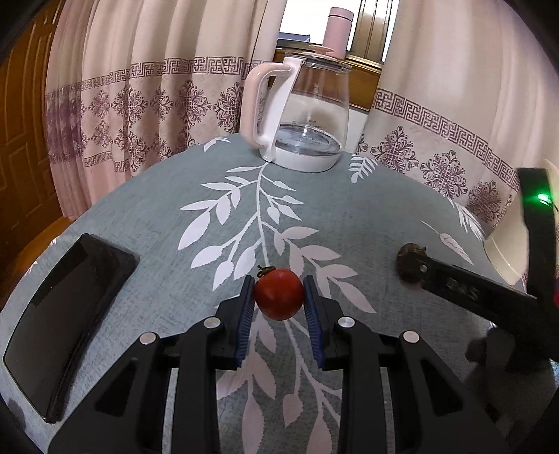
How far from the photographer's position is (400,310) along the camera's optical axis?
16.4 cm

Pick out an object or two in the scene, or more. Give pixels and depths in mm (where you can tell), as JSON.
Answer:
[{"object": "black phone", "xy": [62, 314]}, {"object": "small red tomato", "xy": [278, 299], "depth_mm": 108}, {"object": "grey leaf-print tablecloth", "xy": [314, 217], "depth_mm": 240}, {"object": "glass kettle", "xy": [307, 115]}]

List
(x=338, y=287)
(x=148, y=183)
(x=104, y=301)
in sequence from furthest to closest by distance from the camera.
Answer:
(x=148, y=183) > (x=338, y=287) > (x=104, y=301)

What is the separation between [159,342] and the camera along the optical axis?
0.066 metres

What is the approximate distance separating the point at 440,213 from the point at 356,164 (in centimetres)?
19.3

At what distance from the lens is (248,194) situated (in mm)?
248

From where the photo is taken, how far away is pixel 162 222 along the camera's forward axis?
0.188m

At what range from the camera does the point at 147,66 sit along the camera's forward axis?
42.1 cm

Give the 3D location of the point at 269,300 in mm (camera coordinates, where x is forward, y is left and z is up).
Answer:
(109, 4, -38)

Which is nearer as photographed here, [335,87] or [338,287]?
[338,287]

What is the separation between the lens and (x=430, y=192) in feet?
1.250

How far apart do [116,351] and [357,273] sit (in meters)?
0.209

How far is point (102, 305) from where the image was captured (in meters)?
0.111

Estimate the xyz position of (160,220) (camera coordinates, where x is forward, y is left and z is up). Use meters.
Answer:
(0.189, 0.115, 0.008)

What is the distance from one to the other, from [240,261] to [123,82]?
880mm

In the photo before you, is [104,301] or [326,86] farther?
[326,86]

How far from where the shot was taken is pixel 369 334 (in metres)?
0.069

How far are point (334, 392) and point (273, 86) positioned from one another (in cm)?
36.1
